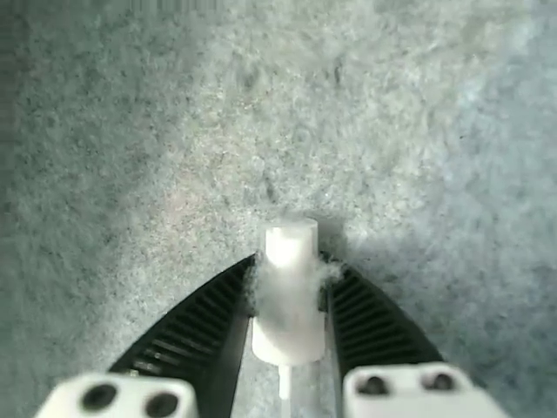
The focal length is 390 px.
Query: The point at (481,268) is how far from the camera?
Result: The point at (481,268) sits about 11.7 centimeters away.
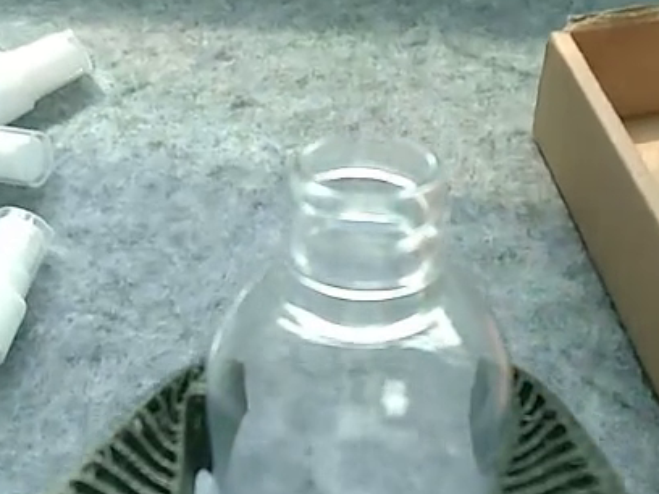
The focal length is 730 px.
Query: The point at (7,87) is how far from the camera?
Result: The point at (7,87) sits about 24.4 centimeters away.
